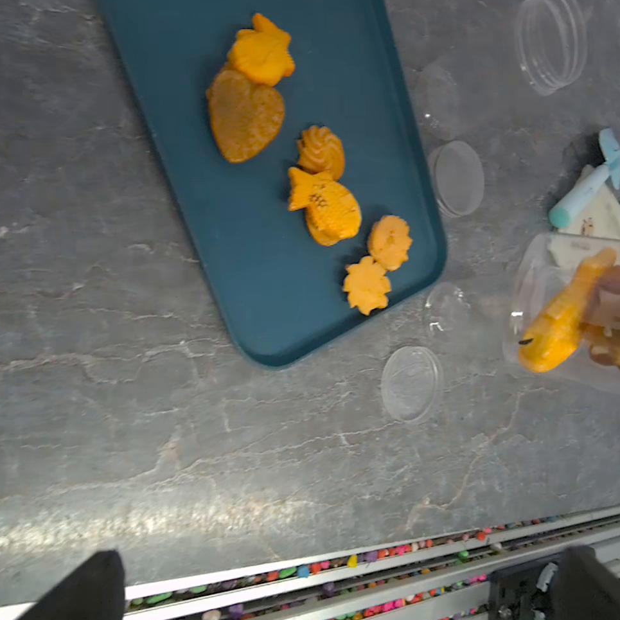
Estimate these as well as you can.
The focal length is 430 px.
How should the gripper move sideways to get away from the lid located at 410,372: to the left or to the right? left
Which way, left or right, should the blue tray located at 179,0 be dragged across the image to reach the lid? right
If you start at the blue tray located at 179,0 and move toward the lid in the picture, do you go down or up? down
